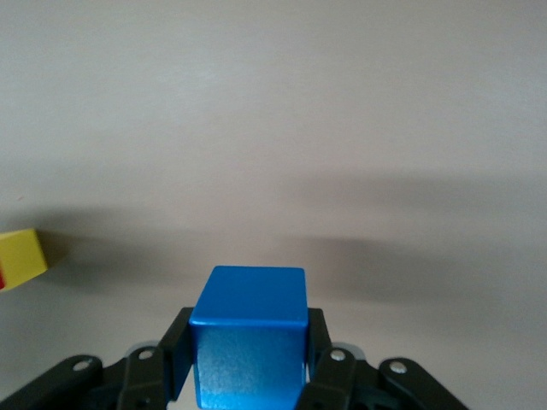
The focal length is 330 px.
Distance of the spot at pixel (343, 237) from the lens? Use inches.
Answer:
About 12.4 inches from the camera.
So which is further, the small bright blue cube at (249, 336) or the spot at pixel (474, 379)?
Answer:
The spot at pixel (474, 379) is the farther one.
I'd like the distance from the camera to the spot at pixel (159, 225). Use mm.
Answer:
The depth is 336 millimeters.
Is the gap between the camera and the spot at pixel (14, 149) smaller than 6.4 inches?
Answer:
no
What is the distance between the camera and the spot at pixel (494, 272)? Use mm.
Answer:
It's 307 millimeters away.
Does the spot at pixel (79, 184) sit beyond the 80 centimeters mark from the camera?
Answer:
no
